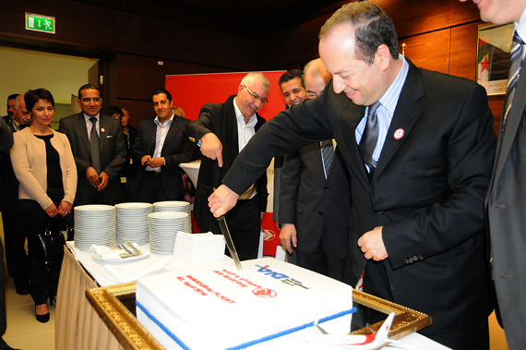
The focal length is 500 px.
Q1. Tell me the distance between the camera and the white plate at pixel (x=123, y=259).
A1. 1.95 m

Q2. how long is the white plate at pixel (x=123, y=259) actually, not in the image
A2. 0.22 m

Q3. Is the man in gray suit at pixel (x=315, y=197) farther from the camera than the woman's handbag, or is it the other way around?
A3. the woman's handbag

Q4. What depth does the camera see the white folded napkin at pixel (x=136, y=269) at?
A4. 1.83 m

